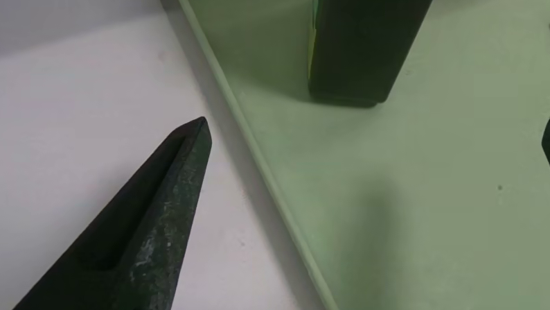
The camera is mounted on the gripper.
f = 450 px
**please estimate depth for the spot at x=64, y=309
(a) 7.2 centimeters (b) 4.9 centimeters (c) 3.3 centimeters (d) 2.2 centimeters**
a

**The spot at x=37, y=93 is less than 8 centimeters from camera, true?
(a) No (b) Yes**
a

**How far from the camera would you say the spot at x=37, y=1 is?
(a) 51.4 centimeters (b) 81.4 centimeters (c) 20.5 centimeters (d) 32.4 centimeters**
c

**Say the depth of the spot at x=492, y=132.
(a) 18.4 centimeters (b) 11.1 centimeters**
a

